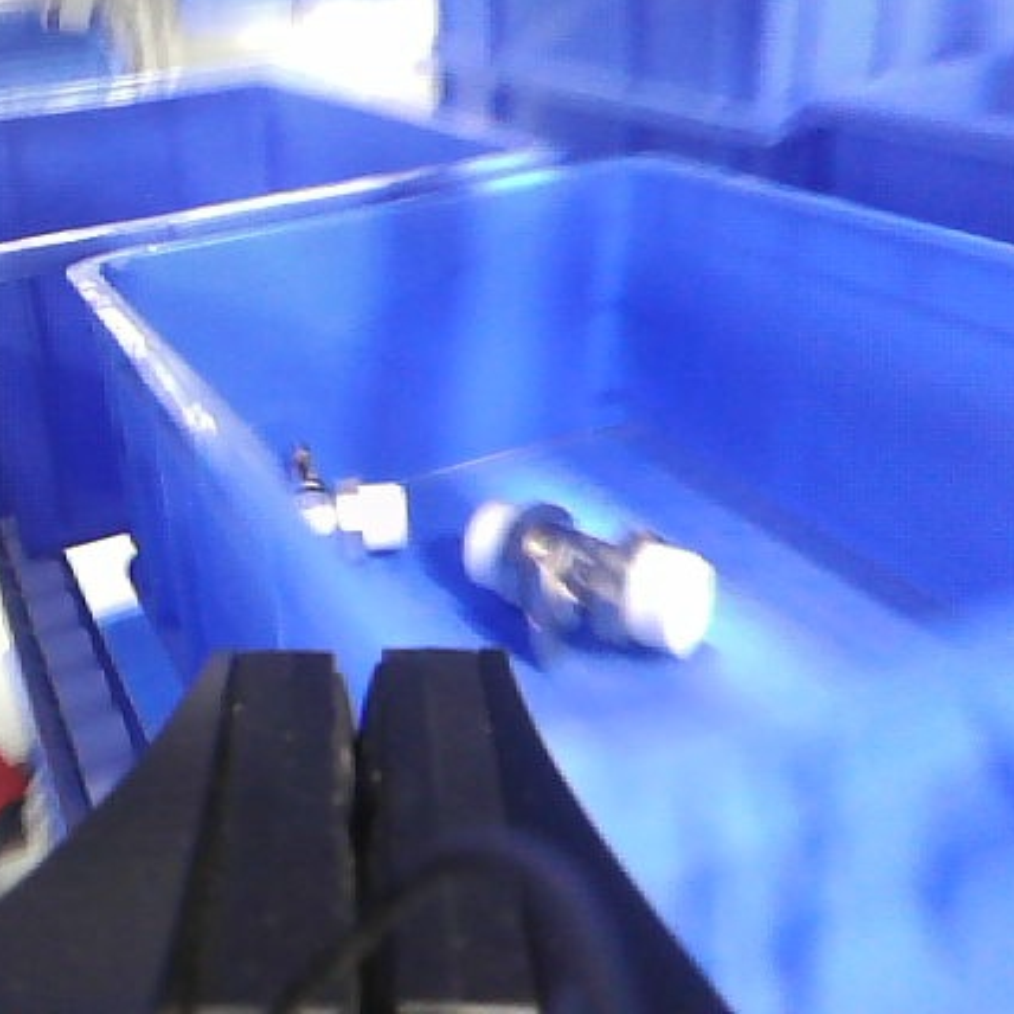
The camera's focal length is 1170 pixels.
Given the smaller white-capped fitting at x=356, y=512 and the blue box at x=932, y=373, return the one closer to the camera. the blue box
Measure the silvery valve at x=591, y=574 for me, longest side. 4 inches
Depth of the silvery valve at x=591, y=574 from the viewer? 19 inches
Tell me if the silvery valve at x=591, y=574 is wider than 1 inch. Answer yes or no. yes
